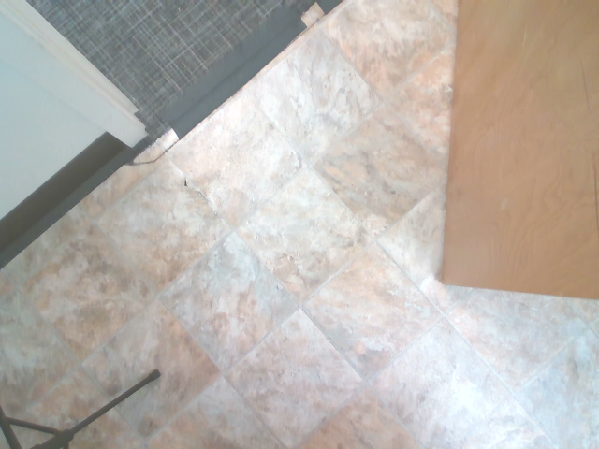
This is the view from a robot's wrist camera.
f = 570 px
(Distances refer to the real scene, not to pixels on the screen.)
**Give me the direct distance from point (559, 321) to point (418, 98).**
50.6cm

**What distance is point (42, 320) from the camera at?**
109.6cm

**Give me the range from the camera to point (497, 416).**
107.8cm

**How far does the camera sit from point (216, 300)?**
109.6cm

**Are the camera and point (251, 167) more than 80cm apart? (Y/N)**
Y

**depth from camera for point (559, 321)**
109.0cm

